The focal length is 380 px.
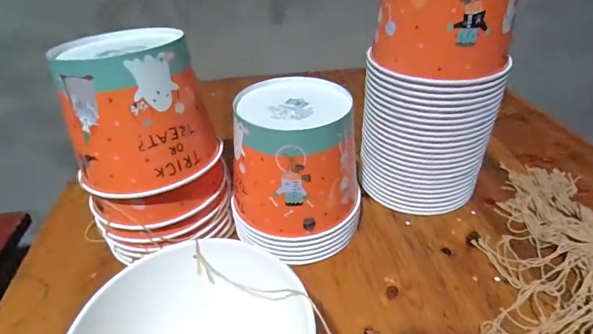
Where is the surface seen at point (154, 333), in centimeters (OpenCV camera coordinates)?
(-11.4, 13.3, 30.5)

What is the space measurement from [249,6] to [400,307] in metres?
0.728

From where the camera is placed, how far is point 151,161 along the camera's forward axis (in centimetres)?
37.7

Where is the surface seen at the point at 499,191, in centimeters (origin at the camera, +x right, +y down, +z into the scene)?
(29.0, 3.5, 54.4)

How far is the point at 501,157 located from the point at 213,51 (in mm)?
659

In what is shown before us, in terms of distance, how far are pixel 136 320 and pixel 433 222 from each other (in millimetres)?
373

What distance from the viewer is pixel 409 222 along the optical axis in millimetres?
507

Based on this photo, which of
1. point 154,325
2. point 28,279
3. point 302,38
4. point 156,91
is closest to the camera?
point 154,325

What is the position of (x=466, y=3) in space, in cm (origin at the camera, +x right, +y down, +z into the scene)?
(16.7, -16.0, 37.3)

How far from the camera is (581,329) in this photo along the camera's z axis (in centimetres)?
36.5

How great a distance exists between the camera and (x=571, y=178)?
0.553 m

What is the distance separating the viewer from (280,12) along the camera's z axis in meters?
0.879

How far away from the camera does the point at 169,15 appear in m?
0.861

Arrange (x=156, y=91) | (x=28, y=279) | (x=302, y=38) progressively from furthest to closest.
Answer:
(x=302, y=38), (x=28, y=279), (x=156, y=91)

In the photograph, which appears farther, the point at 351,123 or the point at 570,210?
the point at 570,210

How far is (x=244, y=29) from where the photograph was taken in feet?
2.926

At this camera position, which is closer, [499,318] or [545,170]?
[499,318]

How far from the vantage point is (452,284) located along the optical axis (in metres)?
0.428

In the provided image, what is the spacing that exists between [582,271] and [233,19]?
0.794 meters

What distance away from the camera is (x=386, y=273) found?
0.441 metres

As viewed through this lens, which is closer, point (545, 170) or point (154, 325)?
point (154, 325)

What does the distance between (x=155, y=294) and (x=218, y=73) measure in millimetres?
713

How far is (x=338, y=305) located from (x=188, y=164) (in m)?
0.220
